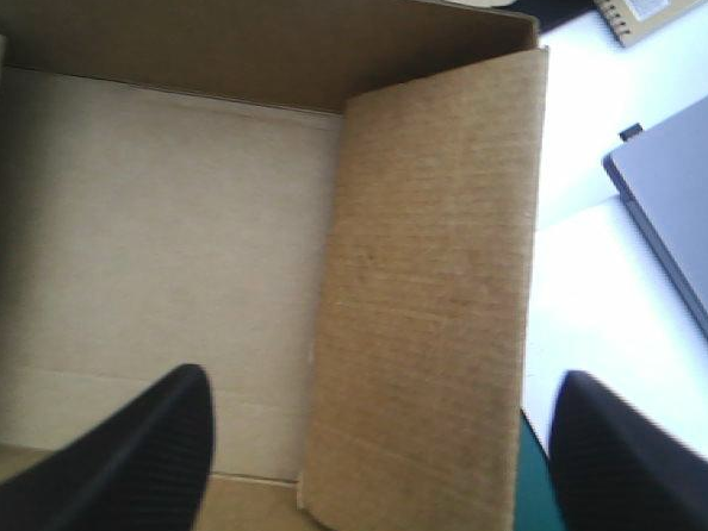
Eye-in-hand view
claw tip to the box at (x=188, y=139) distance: 22.1 centimeters
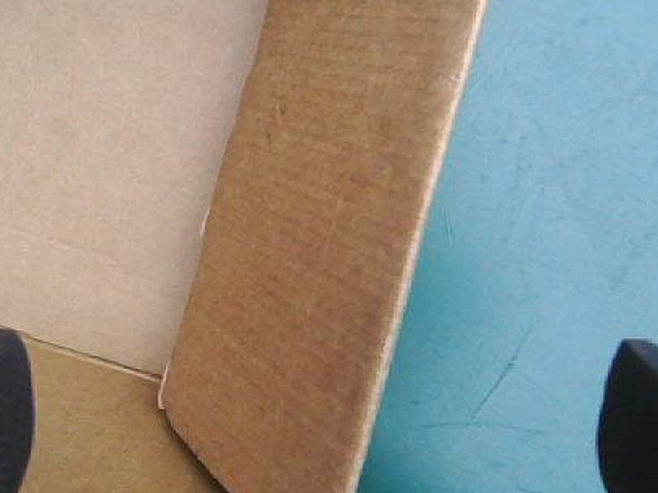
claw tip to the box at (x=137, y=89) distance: 20.2 centimeters
